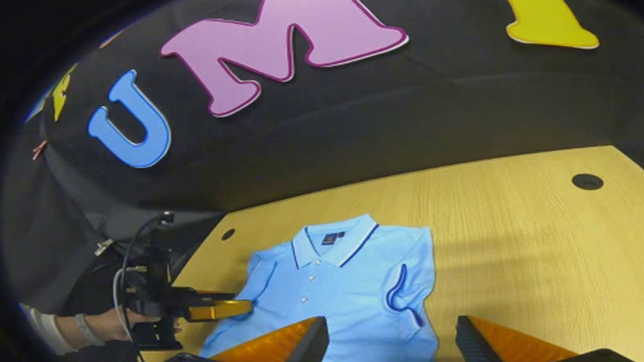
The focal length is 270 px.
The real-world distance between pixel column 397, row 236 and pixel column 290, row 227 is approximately 0.299m.
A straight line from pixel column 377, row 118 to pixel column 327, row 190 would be 0.287m long.
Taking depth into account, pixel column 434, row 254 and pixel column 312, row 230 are 0.274m apart.
